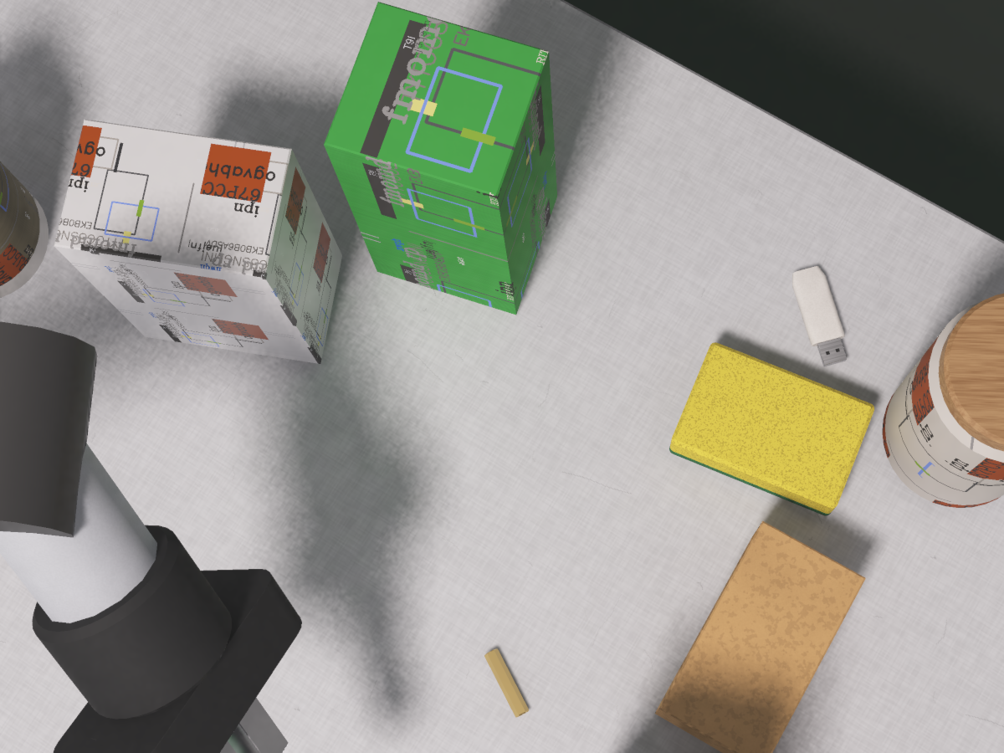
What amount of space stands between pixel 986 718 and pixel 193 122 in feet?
1.697

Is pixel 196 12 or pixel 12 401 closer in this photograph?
pixel 12 401

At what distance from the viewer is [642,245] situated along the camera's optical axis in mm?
896

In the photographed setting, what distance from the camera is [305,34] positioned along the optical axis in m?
0.934

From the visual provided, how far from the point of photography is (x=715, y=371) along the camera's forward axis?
850 millimetres

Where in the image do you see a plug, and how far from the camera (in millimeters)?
(819, 314), 875 millimeters

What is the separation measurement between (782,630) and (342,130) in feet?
1.007

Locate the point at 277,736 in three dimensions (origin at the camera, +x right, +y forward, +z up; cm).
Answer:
(-9.1, 68.8, -14.6)

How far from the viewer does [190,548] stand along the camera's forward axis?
871mm

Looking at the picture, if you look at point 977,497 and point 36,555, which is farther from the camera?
point 977,497

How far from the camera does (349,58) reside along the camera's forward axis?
3.049ft

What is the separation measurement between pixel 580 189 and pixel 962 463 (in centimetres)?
26.0

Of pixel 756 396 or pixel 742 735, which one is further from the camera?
pixel 756 396

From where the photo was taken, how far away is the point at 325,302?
0.878 m

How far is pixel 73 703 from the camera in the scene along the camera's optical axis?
0.855 meters

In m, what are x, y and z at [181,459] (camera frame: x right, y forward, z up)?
(-0.167, 0.882, -0.043)

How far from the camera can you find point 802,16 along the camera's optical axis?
120.4cm

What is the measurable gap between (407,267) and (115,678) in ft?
1.033
